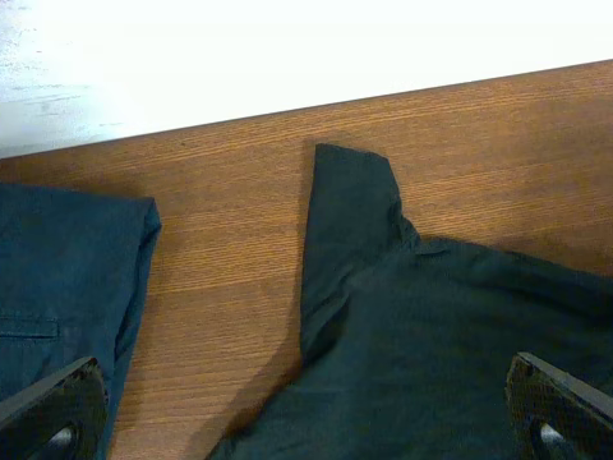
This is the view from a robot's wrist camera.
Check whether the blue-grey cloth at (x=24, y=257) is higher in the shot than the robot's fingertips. Yes.
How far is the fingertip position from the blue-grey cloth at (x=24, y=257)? 313 millimetres.
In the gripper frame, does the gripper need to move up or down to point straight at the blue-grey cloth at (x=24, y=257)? Down.
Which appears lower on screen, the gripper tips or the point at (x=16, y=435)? The point at (x=16, y=435).
